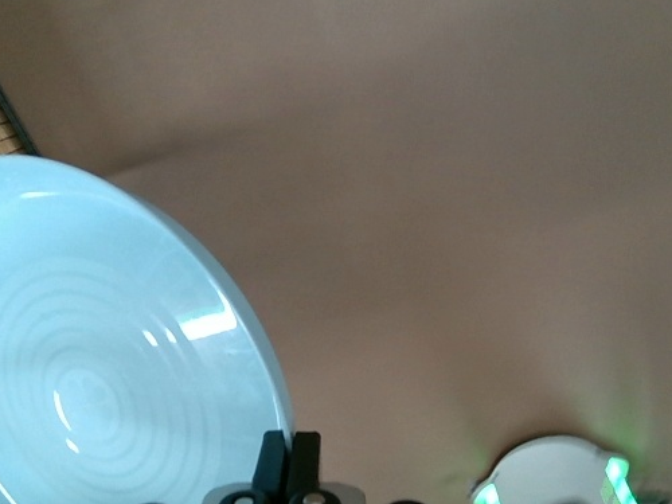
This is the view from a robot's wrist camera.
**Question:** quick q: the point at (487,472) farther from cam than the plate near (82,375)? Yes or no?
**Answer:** Yes

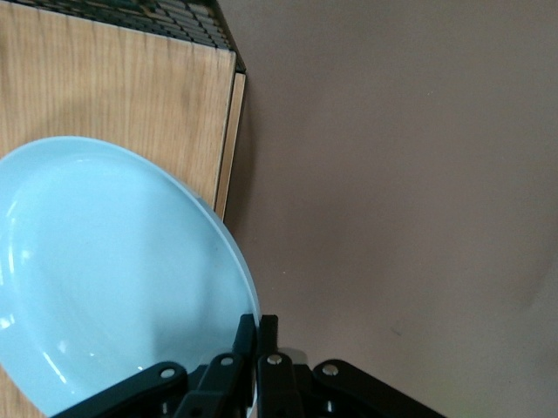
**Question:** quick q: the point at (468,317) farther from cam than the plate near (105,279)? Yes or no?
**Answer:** Yes

